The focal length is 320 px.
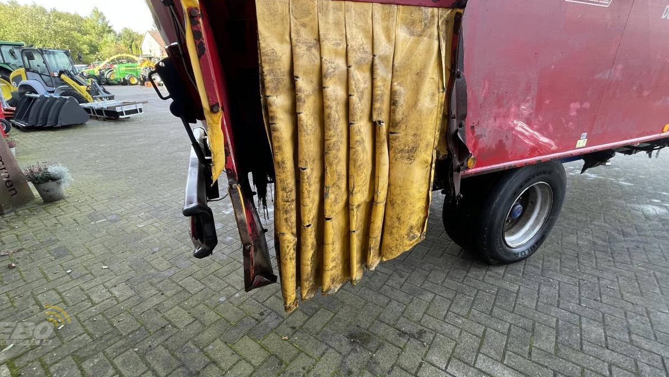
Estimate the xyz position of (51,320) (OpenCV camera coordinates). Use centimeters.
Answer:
(-230, 106, 252)

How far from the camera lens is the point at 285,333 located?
8.15ft

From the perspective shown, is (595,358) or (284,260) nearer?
(284,260)

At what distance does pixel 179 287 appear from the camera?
2.93m

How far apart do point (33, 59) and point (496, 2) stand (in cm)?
1655

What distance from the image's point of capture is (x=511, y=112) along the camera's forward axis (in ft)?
7.70

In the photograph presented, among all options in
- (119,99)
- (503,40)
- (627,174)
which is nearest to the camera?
(503,40)

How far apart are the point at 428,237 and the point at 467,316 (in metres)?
1.30

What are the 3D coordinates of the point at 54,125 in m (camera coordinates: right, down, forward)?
(-8.64, -1.94, 9.44)

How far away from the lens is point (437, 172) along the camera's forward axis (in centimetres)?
248

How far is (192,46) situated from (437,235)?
3392 millimetres

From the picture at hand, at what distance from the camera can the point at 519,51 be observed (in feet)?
7.12

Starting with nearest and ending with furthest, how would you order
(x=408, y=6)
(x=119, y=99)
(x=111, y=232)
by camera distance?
(x=408, y=6)
(x=111, y=232)
(x=119, y=99)

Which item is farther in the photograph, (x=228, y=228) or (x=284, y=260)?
(x=228, y=228)

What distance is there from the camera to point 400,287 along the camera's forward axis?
9.91 ft

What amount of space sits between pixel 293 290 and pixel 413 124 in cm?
127

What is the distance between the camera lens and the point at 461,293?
295 centimetres

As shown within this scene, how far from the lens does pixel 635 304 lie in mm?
2863

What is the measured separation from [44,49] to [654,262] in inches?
760

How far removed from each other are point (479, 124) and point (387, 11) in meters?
1.04

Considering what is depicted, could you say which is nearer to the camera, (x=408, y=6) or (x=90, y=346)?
(x=408, y=6)

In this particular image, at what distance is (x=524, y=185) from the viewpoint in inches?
116

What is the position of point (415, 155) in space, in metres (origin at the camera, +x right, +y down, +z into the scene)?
(0.50, -0.21, 2.03)
